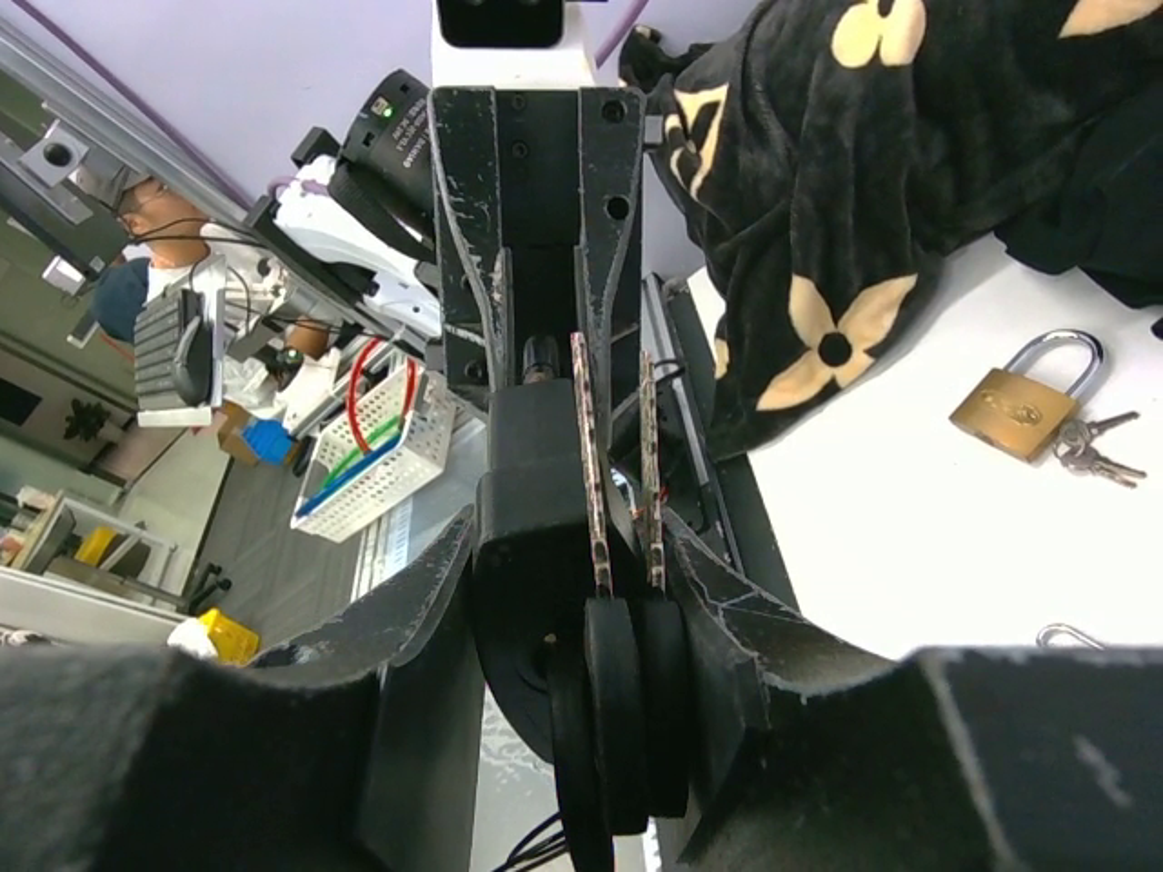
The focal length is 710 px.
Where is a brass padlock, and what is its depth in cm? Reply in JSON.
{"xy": [1014, 413], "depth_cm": 48.7}
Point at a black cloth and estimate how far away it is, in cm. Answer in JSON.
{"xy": [849, 140], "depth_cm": 53.4}
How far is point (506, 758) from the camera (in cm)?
66.2
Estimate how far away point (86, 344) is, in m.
4.450
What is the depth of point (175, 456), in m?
4.724
